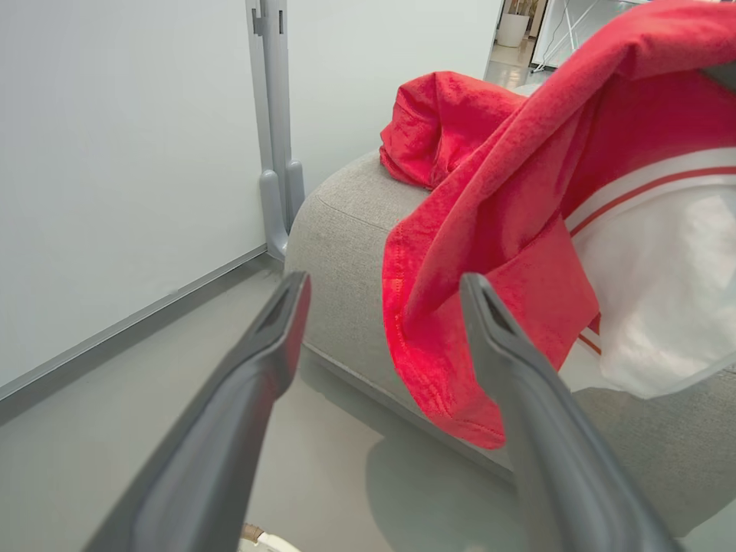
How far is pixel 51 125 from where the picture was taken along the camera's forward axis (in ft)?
1.356

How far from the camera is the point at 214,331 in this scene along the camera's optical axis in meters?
0.690

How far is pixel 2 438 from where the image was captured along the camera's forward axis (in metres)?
0.506

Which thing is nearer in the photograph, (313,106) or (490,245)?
(490,245)

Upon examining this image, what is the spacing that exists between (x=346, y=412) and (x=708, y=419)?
0.439 metres

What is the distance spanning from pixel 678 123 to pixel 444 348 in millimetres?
174

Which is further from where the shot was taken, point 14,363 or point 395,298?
point 14,363

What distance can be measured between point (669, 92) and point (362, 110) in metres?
0.782

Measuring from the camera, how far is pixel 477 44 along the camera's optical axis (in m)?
1.172

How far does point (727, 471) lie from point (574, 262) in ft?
0.893

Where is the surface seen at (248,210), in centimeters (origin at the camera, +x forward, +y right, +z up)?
(71.3, -22.8, 12.7)

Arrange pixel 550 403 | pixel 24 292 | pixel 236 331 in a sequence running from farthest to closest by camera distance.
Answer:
pixel 236 331 → pixel 24 292 → pixel 550 403

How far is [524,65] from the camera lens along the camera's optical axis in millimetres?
3699

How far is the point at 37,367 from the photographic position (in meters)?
0.516

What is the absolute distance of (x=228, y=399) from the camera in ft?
0.213

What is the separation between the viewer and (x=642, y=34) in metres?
0.121

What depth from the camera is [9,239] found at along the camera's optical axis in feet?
1.398

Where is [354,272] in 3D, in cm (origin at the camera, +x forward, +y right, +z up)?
(42.1, -1.4, 0.5)

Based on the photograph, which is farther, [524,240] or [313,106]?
[313,106]

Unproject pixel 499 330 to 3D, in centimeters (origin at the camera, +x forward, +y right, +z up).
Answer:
(8.2, 2.9, -1.2)

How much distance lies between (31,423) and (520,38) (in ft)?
17.582

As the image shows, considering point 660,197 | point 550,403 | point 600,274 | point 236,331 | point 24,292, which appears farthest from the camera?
point 236,331

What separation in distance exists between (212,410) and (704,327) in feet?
0.671
